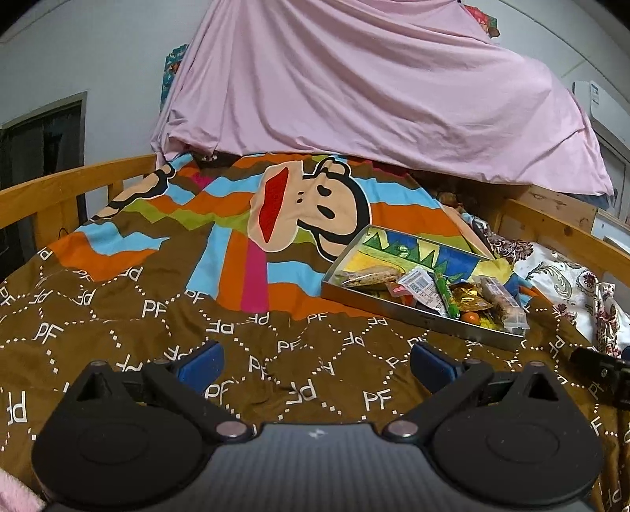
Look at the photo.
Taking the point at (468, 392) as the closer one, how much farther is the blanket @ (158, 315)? 23.3 centimetres
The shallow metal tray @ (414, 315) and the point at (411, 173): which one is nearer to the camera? The shallow metal tray @ (414, 315)
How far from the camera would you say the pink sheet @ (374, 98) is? 73.5 centimetres
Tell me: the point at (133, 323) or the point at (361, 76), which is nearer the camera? The point at (133, 323)
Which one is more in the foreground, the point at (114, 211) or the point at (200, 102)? The point at (114, 211)
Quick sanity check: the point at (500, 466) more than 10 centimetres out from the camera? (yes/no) No
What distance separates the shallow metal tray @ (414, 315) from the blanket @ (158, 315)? 35.3 centimetres
